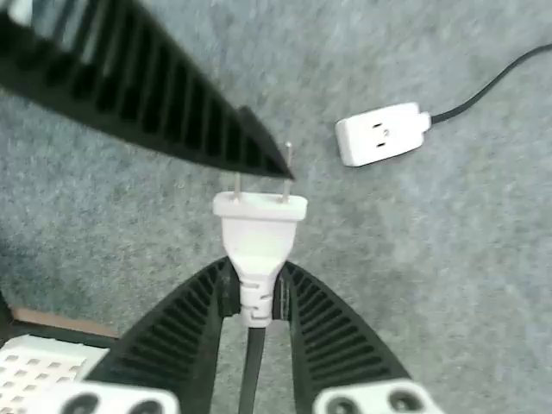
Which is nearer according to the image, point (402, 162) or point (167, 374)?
point (167, 374)

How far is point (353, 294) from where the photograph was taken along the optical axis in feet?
0.894

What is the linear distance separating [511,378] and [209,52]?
339mm

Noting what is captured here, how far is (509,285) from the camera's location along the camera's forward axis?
0.306 metres

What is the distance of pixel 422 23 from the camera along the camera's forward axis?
25.4cm

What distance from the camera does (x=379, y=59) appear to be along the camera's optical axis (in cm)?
25.1

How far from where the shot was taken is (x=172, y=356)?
8.6 centimetres

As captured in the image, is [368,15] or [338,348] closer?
[338,348]

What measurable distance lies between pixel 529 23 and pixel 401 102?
0.113 m

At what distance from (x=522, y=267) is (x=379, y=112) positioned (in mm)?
180

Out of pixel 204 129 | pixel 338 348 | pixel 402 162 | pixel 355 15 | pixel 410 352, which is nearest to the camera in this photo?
pixel 204 129

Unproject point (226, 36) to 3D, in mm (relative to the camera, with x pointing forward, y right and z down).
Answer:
(226, -34, -99)

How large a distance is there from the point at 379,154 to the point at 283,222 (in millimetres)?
143

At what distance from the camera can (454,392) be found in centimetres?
30.7

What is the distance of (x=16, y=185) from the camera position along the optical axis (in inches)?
8.38

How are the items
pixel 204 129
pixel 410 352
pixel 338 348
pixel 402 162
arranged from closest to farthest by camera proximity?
pixel 204 129 → pixel 338 348 → pixel 402 162 → pixel 410 352

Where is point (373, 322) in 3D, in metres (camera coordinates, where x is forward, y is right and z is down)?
(0.280, 0.064, 0.083)

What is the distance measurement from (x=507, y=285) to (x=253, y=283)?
26.3cm

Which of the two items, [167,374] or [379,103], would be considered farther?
[379,103]

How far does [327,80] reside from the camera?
245mm

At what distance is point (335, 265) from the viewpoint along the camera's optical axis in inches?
10.47

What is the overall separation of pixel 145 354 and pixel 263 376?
200 mm

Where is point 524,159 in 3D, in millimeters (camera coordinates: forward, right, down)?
(292, 180, -35)
